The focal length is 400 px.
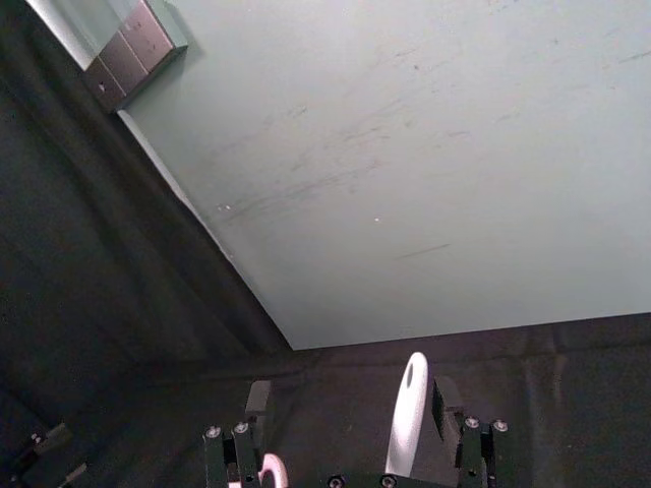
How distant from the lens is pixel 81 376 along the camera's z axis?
850 mm

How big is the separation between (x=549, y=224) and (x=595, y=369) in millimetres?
382

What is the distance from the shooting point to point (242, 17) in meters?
0.664

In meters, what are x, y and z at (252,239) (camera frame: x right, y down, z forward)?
(-0.168, -0.012, 0.938)

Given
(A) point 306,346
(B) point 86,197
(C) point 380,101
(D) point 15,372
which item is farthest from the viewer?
(A) point 306,346

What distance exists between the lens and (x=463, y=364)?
15.26 inches

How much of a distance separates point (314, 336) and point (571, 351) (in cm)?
74.7

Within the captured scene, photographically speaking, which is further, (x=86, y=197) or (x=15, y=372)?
(x=86, y=197)

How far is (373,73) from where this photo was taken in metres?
0.629

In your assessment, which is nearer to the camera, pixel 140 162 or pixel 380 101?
pixel 380 101

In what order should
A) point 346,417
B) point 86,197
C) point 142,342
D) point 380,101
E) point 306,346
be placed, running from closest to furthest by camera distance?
1. point 346,417
2. point 380,101
3. point 86,197
4. point 142,342
5. point 306,346

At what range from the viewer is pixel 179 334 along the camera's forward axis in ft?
3.176

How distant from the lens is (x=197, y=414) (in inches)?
22.46

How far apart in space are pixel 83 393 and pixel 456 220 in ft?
2.764

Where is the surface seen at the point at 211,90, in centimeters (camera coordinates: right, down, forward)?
(-21.8, -29.5, 76.5)

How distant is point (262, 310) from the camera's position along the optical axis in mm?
1037

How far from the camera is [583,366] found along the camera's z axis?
1.060 feet

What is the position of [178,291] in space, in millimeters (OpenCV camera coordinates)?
(-352, 113, 962)

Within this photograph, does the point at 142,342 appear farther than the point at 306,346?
No

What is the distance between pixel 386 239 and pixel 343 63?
329 mm

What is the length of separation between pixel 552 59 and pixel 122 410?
88.5 cm

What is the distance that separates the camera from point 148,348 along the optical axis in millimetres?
935

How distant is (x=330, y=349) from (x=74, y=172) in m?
0.694
